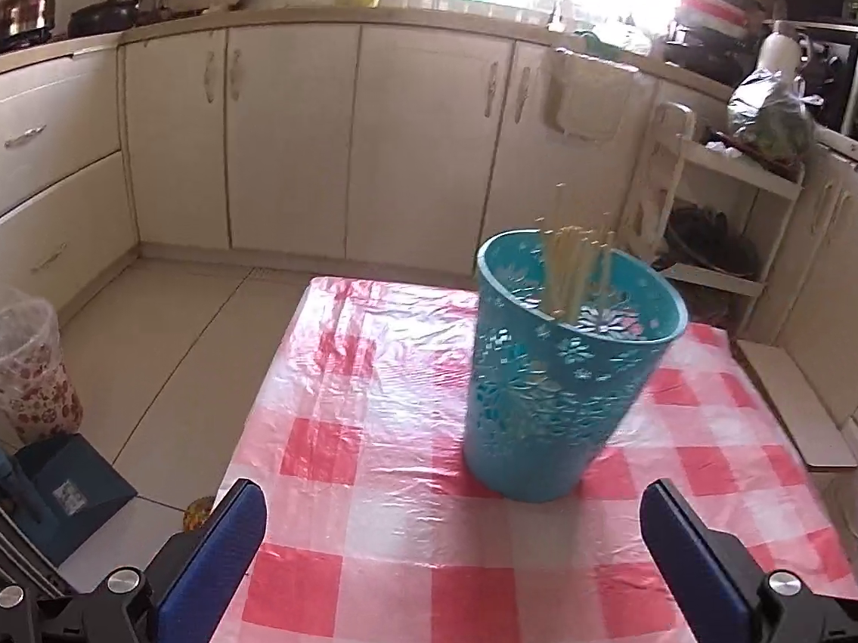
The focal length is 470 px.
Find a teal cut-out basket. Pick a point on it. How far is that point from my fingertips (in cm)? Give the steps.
Where the fingertips would meet: pixel (449, 474), depth ~ 13.1 cm
Teal cut-out basket: pixel (552, 388), depth ~ 26.1 cm
Forward = object depth - fingertip depth = 26.1 - 13.1 = 13.0 cm
Right of the fingertips ~ 5.8 cm
Down from the fingertips ~ -1.4 cm
Straight-line distance = sqrt(forward**2 + right**2 + down**2) = sqrt(13.0**2 + 5.8**2 + (-1.4)**2) = 14.3 cm
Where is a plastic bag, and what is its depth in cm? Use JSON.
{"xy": [770, 119], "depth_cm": 74.2}
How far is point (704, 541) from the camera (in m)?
0.079
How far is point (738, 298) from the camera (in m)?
1.135
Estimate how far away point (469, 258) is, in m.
1.360
